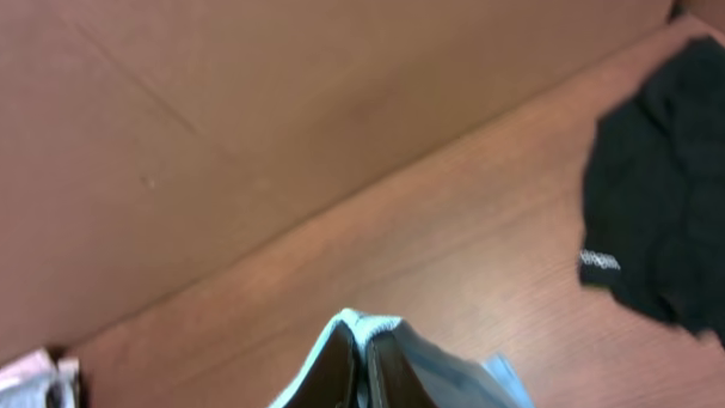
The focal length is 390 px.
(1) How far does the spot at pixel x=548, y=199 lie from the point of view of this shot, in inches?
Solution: roughly 21.4 inches
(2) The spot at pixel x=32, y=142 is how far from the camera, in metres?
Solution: roughly 0.416 metres
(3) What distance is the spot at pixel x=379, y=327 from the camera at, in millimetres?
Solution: roughly 87 millimetres
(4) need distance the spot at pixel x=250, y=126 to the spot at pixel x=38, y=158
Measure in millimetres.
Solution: roughly 237 millimetres
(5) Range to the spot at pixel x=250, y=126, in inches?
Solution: roughly 19.6 inches
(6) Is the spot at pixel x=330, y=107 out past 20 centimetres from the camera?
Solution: yep
